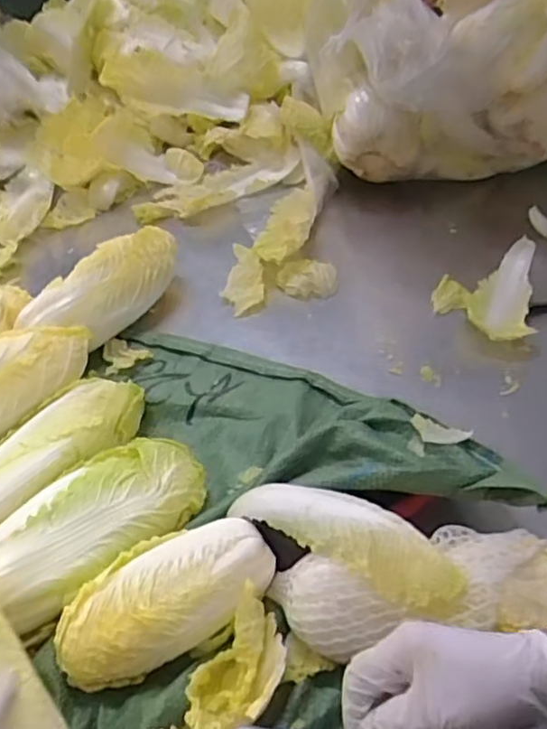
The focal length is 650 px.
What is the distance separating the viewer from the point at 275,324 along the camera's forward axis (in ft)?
2.75

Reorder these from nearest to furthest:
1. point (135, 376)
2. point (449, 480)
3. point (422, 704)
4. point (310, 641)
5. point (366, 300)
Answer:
point (422, 704) → point (310, 641) → point (449, 480) → point (135, 376) → point (366, 300)

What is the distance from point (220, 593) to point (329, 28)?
2.673ft

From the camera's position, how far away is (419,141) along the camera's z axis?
35.61 inches

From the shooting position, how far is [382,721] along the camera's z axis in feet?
1.20

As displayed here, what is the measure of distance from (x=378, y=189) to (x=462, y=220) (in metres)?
0.14

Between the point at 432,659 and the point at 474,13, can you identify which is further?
the point at 474,13

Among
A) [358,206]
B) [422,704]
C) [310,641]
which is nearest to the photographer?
[422,704]

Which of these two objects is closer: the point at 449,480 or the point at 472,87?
the point at 449,480

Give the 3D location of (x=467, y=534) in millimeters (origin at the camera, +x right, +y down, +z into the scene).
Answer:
(165, 144, 560)

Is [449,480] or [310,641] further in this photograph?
[449,480]

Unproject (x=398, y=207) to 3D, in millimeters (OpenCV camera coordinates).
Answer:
(194, -245, 1009)

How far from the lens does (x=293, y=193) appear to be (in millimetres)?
1024

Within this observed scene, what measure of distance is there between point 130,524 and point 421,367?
37.9cm

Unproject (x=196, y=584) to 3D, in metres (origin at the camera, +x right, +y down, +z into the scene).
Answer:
(-0.063, 0.178, 0.531)

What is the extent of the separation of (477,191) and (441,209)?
0.193ft

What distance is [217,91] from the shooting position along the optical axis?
3.600ft

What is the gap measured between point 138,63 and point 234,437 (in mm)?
706

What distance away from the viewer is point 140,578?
541 millimetres

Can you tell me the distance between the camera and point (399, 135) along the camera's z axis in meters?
0.90

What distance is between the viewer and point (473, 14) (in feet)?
2.57

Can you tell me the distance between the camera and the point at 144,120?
44.40 inches

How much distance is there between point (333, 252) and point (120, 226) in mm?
346
